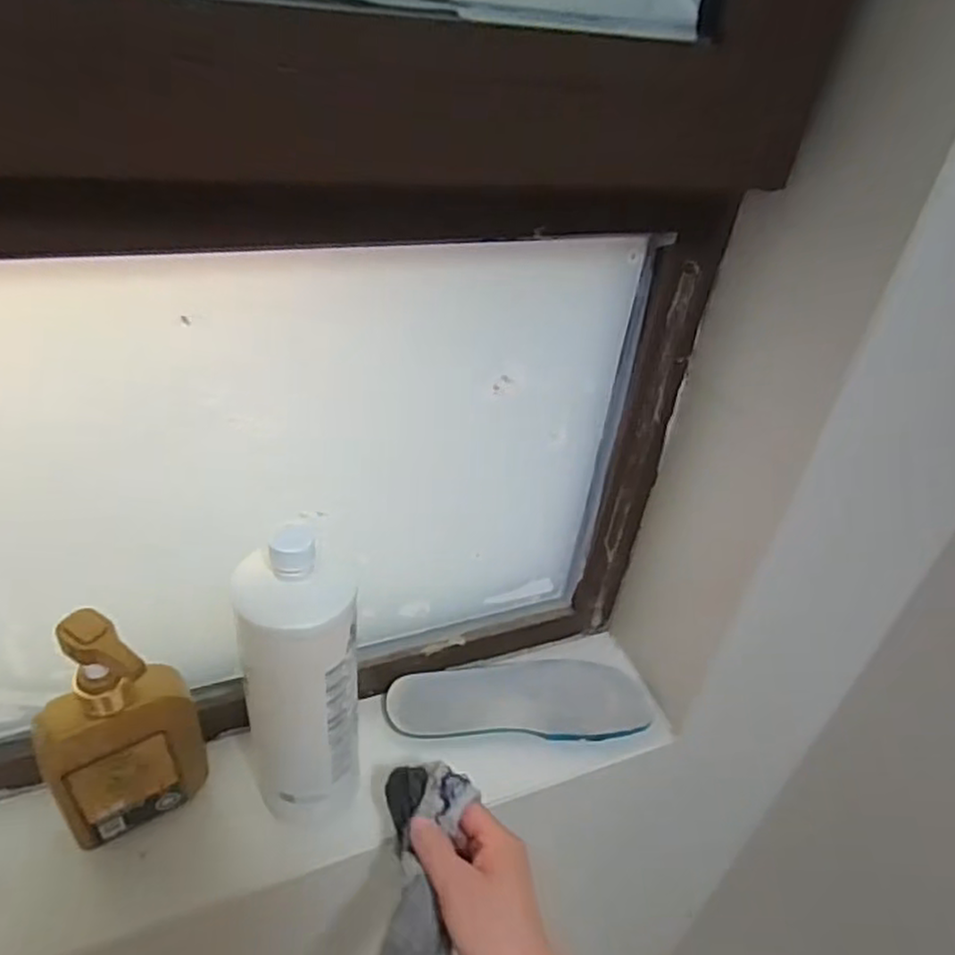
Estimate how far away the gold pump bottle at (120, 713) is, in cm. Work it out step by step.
Edge pixels: (63, 617), (159, 815)
Real size ≈ 14.0 cm
Apparent size = √((159 − 63)² + (815 − 617)²) = 220 px
Focal length ≈ 690 px
Distance from the camera = focal length × real size ÷ apparent size = 690 × 14.0 ÷ 220 = 43.9 cm
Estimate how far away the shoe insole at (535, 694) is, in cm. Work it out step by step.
Edge pixels: (383, 701), (650, 701)
Real size ≈ 24.0 cm
Apparent size = 650 − 383 = 267 px
Distance from the camera = focal length × real size ÷ apparent size = 690 × 24.0 ÷ 267 = 62.0 cm
